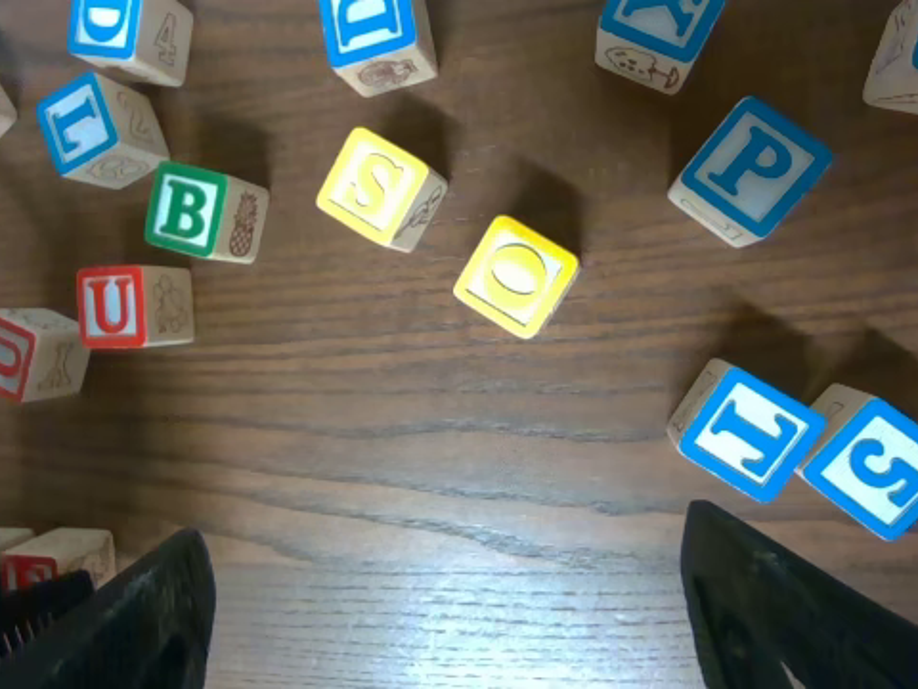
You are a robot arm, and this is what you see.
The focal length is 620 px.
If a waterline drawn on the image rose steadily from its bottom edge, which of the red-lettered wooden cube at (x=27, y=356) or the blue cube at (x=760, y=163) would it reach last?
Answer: The blue cube
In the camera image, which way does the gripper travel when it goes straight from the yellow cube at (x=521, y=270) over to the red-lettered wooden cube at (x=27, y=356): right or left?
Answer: Left
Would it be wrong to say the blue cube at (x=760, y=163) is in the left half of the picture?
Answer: Yes
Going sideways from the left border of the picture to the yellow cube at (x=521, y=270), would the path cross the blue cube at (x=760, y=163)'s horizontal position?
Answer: No
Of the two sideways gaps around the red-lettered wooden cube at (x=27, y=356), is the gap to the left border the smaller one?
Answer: Yes
